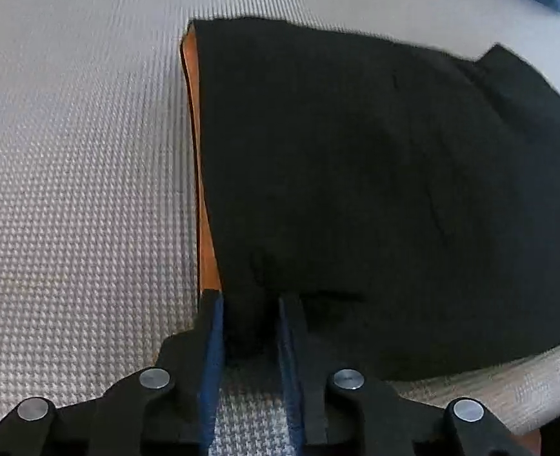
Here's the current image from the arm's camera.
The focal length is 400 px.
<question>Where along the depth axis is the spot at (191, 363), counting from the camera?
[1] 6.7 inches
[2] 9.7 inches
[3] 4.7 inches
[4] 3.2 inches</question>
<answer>[4]</answer>
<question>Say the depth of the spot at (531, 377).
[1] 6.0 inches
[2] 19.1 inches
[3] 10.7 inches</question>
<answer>[1]</answer>
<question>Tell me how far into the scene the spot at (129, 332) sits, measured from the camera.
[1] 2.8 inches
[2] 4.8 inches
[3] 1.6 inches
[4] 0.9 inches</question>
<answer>[2]</answer>
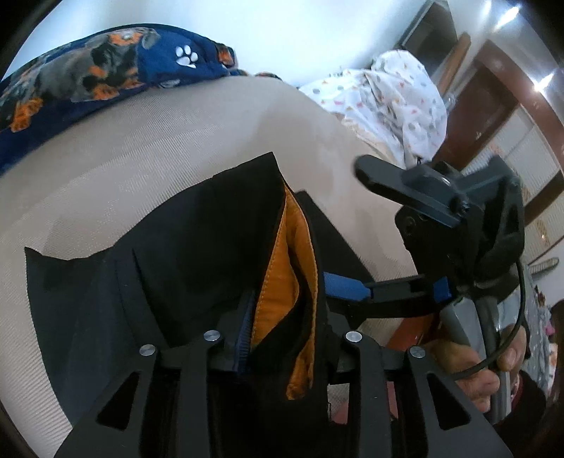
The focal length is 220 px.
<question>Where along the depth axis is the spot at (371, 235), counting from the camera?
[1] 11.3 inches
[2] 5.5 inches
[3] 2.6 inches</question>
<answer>[1]</answer>
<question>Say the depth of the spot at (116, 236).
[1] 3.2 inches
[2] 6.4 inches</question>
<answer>[2]</answer>
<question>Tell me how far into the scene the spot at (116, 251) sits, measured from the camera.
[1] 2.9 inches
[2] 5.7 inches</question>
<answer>[2]</answer>
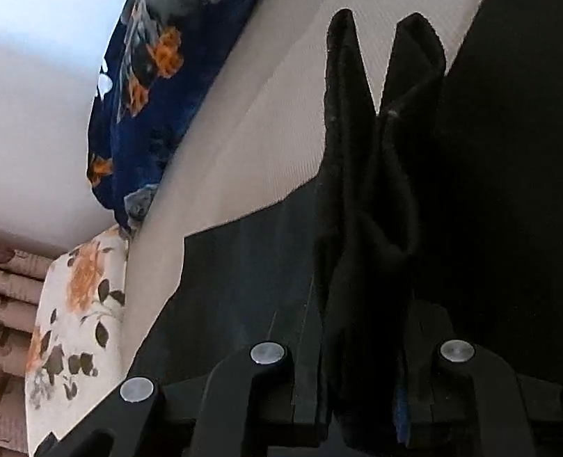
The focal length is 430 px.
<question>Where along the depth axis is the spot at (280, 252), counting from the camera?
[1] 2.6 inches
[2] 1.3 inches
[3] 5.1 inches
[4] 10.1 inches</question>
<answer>[4]</answer>
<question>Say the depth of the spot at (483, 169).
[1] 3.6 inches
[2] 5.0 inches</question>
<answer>[2]</answer>
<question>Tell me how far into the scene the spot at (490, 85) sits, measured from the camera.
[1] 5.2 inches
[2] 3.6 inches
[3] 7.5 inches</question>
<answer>[1]</answer>
